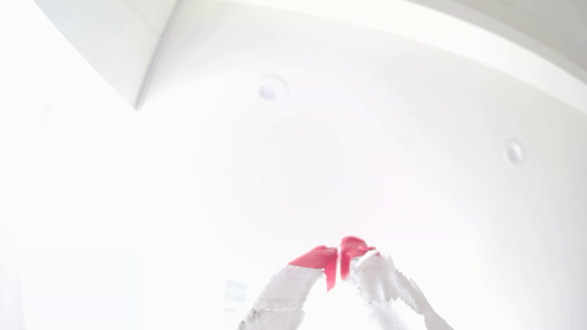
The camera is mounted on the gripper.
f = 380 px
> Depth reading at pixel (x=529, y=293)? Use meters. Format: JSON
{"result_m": 0.28}
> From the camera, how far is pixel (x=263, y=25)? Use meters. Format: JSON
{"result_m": 0.31}
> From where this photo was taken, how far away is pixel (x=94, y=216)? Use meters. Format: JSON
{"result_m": 0.27}
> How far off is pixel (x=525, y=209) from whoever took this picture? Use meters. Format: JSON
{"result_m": 0.30}
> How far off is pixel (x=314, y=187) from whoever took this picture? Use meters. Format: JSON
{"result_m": 0.29}
